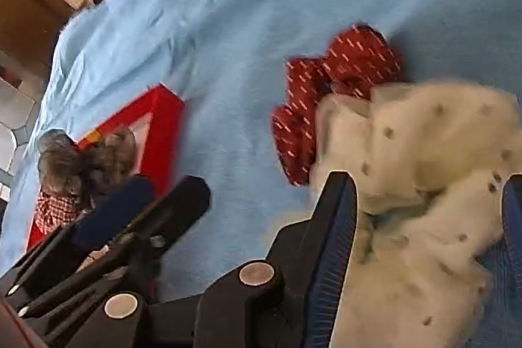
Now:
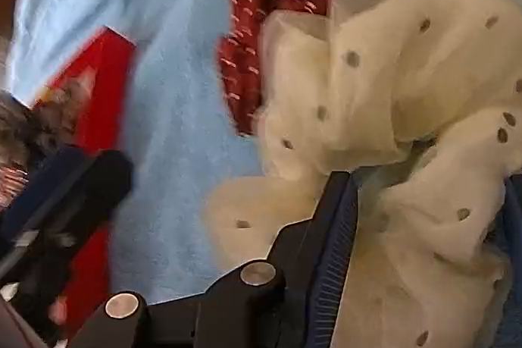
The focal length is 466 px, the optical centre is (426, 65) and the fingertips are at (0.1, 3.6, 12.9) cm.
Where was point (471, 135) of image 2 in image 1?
[469, 187]
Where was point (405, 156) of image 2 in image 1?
[422, 200]
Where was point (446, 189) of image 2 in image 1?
[451, 221]
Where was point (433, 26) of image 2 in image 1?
[445, 112]
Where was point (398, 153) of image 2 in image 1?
[418, 198]
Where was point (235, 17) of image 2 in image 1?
[291, 92]
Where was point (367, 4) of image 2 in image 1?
[399, 94]
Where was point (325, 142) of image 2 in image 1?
[366, 190]
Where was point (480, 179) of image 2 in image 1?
[475, 216]
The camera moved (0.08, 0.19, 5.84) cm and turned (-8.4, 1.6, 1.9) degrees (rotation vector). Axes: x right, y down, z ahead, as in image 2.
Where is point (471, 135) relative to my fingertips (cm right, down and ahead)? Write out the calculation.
In image 1: (469, 187)
Lens distortion: too large to triangulate
Depth ≈ 11.6 cm
Right of the camera = (x − centre x) × depth / focal length = (471 − 426) × 11.6 / 466 = 1.1 cm
Down from the camera = (y − centre y) × depth / focal length = (135 − 65) × 11.6 / 466 = 1.7 cm
Offset = (right, down, depth) − fingertips = (1.1, 1.7, 11.6) − (0.1, 3.6, 12.9) = (1.0, -1.9, -1.3) cm
Would the fingertips close on that exact spot? no
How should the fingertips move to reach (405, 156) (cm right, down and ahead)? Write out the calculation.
In image 1: (422, 200)
Lens distortion: too large to triangulate
Depth ≈ 12.4 cm
Right of the camera = (x − centre x) × depth / focal length = (405 − 426) × 12.4 / 466 = -0.6 cm
Down from the camera = (y − centre y) × depth / focal length = (156 − 65) × 12.4 / 466 = 2.4 cm
Offset = (right, down, depth) − fingertips = (-0.6, 2.4, 12.4) − (0.1, 3.6, 12.9) = (-0.7, -1.2, -0.5) cm
Would the fingertips close on that exact spot? maybe
